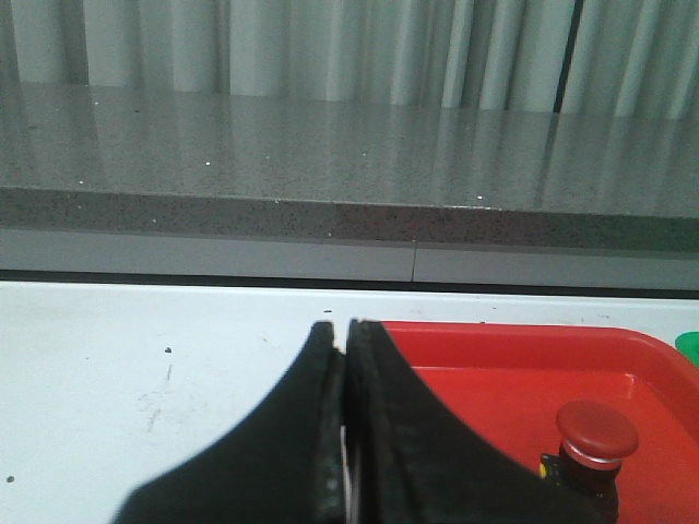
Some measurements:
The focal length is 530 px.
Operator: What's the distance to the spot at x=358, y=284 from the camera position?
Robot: Approximately 56.7 centimetres
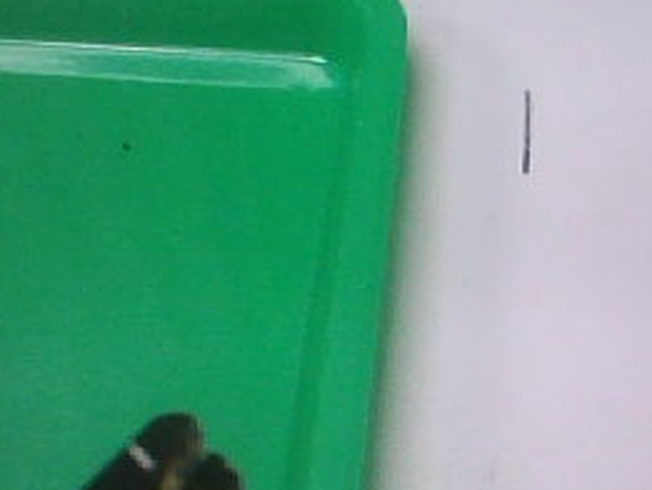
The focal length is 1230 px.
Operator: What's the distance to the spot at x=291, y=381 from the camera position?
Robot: Approximately 37.3 centimetres
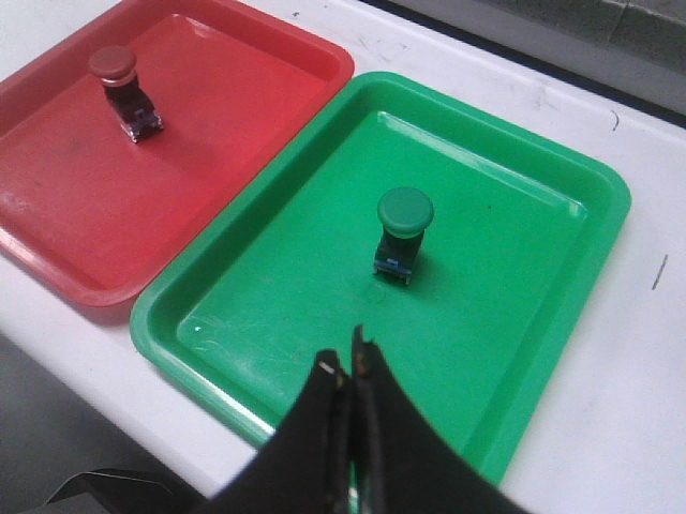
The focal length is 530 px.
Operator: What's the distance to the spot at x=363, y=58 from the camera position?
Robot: Approximately 54.9 centimetres
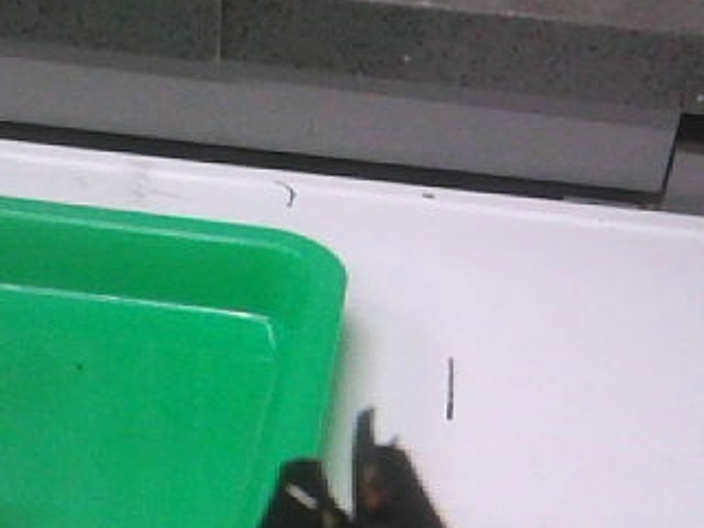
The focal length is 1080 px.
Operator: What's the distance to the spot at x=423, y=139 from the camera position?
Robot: Approximately 54.6 centimetres
